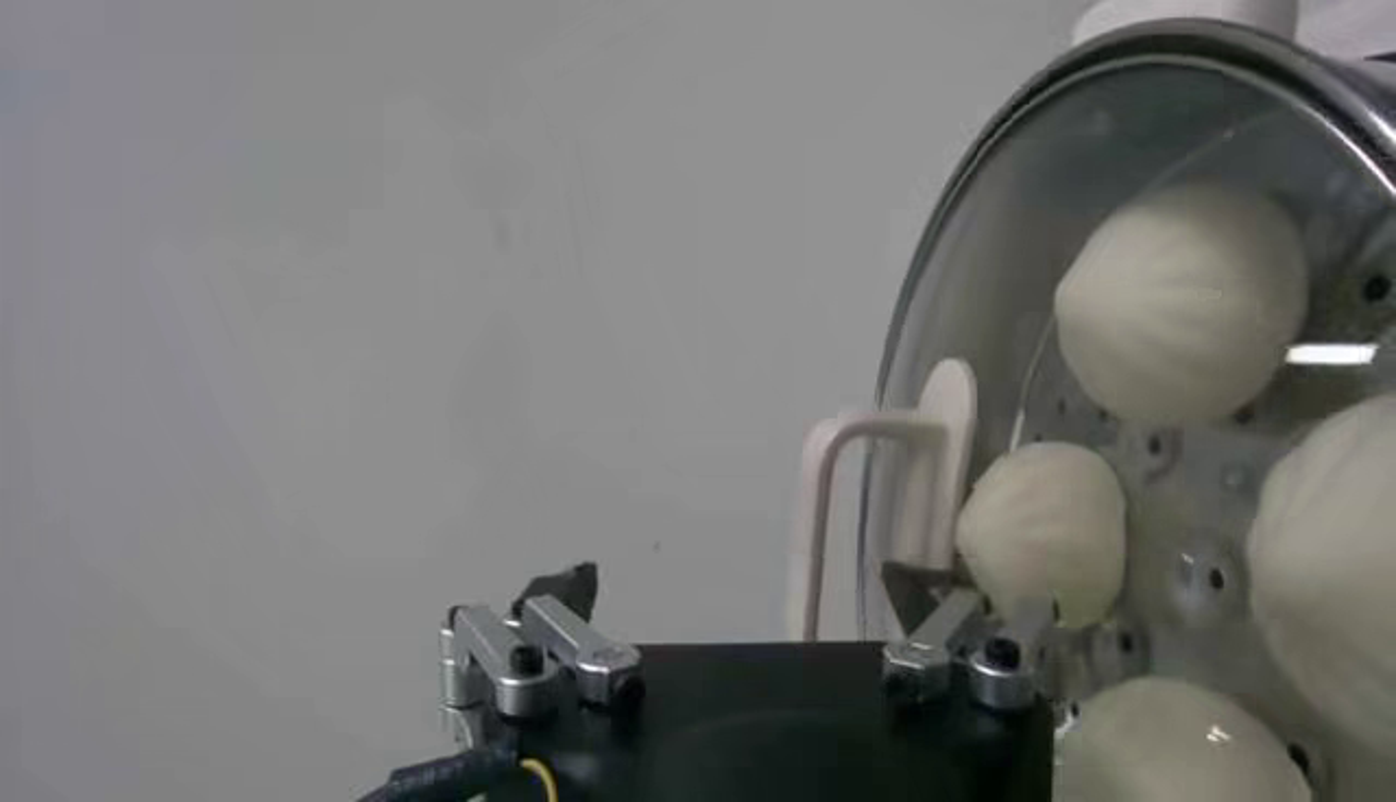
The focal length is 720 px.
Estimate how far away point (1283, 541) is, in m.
0.15
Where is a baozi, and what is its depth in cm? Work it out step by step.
Pixel: (1181, 301)
Opposite edges: (1089, 237), (1276, 365)
Size in pixels = √((1276 − 1089)² + (365 − 237)²) = 227 px
Physical size ≈ 6.4 cm
Distance from the camera = focal length × physical size ÷ size in pixels = 720 × 6.4 ÷ 227 = 20.3 cm
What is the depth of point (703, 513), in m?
0.55
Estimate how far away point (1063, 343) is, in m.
0.24
